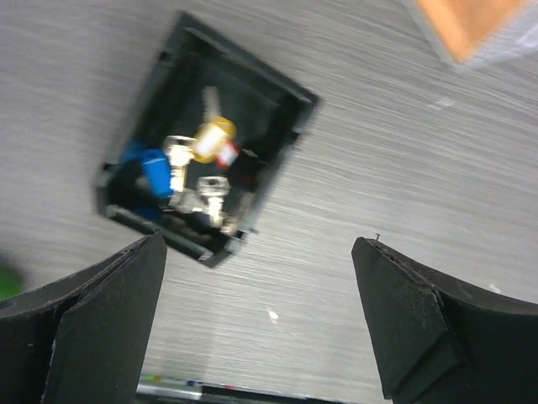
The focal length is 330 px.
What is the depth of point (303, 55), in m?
0.316
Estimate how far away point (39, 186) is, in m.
0.311
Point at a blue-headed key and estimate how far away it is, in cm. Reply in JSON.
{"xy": [155, 172], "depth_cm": 31.5}
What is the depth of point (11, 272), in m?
0.311
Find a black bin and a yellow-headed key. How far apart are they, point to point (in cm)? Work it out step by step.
Black bin: at (252, 67), depth ≈ 24.1 cm
Yellow-headed key: at (214, 139), depth ≈ 31.2 cm
Difference in the image plane ≈ 5.5 cm
Depth difference = 31.2 − 24.1 = 7.1 cm
Distance = √(difference in the image plane² + depth difference²) = √(5.5² + 7.1²) = 9.0 cm
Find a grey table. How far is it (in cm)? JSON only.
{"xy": [403, 169], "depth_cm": 35.4}
